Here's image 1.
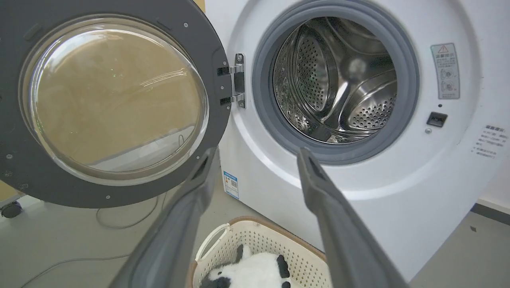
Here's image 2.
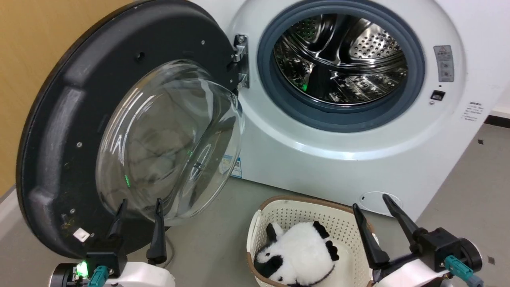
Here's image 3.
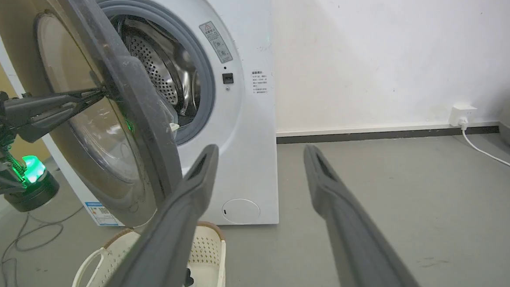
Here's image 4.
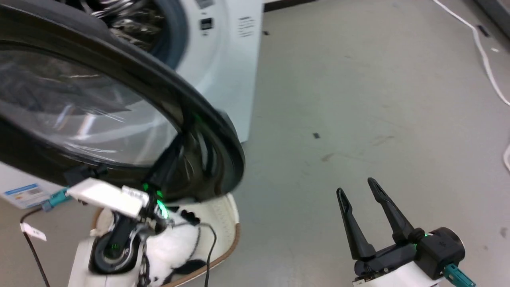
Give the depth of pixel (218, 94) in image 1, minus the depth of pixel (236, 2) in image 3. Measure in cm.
10.3 centimetres
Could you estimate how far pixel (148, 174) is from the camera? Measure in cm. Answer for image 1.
37.7 centimetres
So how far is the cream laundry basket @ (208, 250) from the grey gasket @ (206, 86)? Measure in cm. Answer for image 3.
42.1 centimetres
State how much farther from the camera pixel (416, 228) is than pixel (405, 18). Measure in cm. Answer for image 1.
10.0 centimetres
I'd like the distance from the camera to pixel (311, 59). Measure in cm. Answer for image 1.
74.8 centimetres
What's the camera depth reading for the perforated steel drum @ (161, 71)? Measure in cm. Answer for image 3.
82.6 centimetres
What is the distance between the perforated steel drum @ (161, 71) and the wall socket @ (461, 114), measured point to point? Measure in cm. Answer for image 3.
135.2 centimetres
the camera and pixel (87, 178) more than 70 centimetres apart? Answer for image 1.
no
